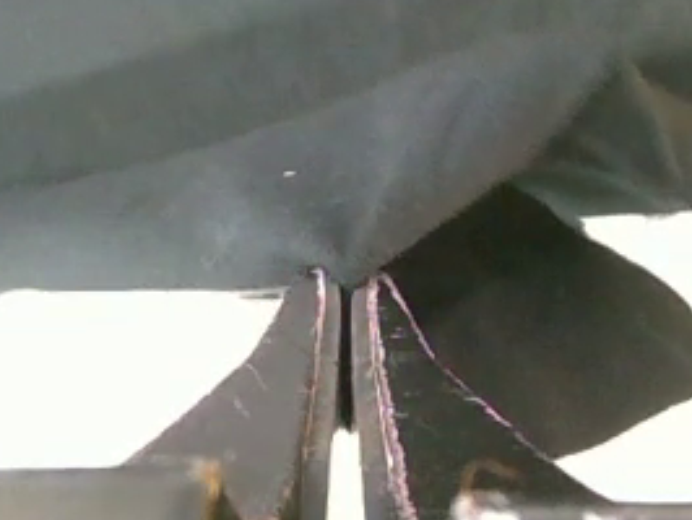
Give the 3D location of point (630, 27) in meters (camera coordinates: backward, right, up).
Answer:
(-0.255, 0.072, 0.059)

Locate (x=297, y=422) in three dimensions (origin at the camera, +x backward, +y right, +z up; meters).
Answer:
(-0.092, -0.004, -0.014)

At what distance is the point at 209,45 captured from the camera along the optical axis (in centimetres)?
30.8

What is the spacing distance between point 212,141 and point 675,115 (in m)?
0.14

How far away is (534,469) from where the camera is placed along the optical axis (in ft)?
0.27

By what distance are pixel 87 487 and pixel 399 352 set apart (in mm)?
78

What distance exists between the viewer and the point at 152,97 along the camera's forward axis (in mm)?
322

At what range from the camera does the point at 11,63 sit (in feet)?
1.12

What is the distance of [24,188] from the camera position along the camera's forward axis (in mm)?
355

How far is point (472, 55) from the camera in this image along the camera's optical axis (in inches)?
10.49

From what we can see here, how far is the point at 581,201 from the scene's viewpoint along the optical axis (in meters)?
0.26

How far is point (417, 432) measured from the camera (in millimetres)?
89

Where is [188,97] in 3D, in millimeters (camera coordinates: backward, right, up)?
(-317, -49, 51)

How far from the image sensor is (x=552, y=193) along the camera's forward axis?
0.26 metres
